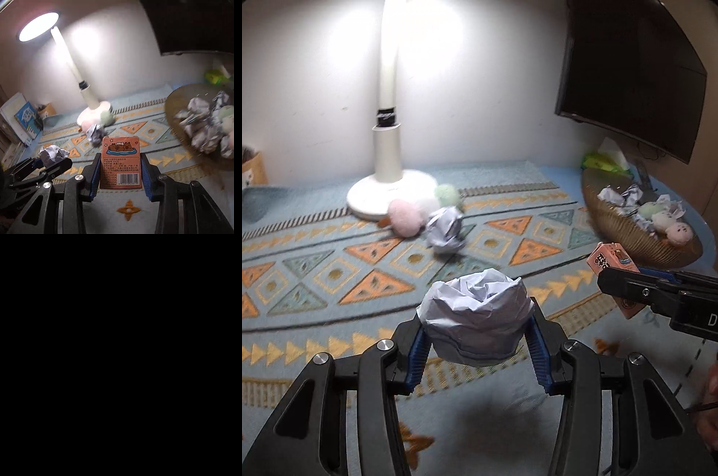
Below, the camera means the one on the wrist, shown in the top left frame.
the orange card box located at <121, 165> width (real) (centimeters)	3.9
the woven basket located at <174, 101> camera distance (centimeters)	24.0
